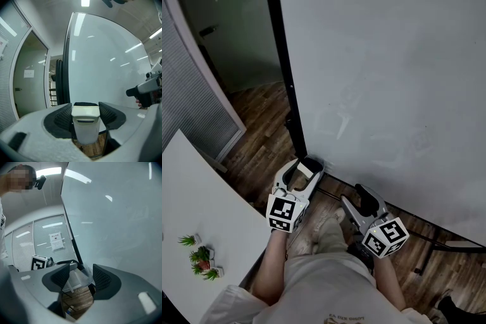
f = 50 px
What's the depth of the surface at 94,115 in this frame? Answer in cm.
6.1 cm
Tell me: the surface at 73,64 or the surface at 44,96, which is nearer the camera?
The surface at 73,64
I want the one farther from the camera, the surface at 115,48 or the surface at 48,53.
The surface at 48,53
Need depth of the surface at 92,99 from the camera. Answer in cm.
15.2 cm
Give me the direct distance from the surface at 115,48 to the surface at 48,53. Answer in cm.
185.9 cm
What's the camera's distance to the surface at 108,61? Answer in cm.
16.9 cm
